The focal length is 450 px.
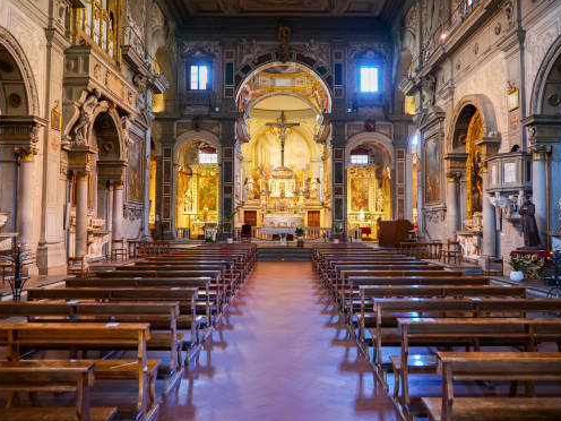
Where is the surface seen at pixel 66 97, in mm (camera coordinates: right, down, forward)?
(-5465, -2871, 11427)

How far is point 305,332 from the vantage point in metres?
6.14

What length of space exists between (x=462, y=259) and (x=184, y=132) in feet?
50.5

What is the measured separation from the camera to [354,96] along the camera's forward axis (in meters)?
23.7

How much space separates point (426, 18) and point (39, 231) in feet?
52.7

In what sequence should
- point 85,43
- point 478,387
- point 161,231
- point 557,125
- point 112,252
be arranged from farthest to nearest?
point 161,231 → point 112,252 → point 85,43 → point 557,125 → point 478,387

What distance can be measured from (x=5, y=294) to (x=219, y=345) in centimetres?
439

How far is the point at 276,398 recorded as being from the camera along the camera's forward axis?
3.81m

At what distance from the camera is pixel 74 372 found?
2.27 m

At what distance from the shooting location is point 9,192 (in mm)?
10017

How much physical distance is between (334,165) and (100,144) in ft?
41.2

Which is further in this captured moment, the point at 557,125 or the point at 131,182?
the point at 131,182

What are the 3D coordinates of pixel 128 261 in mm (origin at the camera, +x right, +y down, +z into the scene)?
(-4569, 1543, 13526)

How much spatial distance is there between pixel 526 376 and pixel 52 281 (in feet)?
30.0

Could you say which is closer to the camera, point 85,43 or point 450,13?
point 85,43

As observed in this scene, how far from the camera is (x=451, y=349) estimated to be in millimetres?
5098

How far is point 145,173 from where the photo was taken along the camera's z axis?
1858cm

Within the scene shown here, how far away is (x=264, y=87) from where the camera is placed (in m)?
30.7

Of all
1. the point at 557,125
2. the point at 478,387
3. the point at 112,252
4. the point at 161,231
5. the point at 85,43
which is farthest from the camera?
the point at 161,231

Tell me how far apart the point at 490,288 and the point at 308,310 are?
3.12 metres

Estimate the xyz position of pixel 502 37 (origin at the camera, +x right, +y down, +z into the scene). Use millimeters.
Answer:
(5756, -4467, 11436)

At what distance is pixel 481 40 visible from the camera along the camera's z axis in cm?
1289

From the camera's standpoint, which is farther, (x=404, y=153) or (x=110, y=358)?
(x=404, y=153)
